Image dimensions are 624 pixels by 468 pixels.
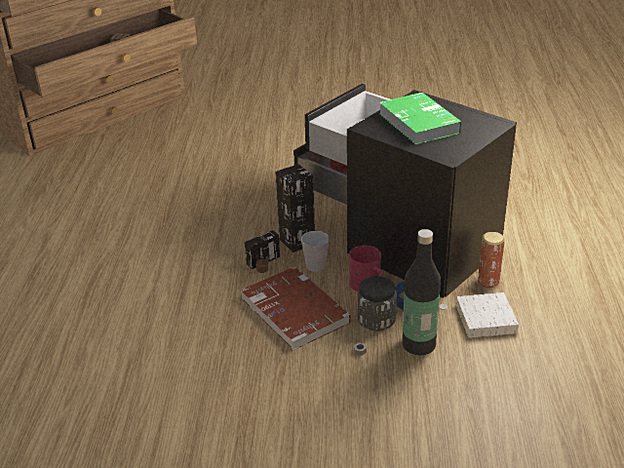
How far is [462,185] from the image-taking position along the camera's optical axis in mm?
1913

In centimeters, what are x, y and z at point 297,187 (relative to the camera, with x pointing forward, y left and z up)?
(213.0, 3.5, 11.5)

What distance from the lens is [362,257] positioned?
6.933 ft

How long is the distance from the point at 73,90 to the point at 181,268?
33.66 inches

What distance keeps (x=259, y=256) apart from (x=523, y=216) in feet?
2.414

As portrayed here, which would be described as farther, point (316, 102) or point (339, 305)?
point (316, 102)

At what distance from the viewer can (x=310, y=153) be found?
2.239 meters

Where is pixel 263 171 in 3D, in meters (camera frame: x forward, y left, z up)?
(2.580, 0.145, 0.190)

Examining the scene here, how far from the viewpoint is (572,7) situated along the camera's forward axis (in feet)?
11.981

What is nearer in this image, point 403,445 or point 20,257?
point 403,445

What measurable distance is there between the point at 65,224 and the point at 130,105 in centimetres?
64.7

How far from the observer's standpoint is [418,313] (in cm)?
182.9

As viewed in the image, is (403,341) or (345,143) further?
(345,143)

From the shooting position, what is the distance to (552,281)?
2100mm

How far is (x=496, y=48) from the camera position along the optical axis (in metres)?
3.308

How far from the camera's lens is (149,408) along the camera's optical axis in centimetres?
178.5

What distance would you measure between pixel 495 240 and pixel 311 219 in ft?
1.564
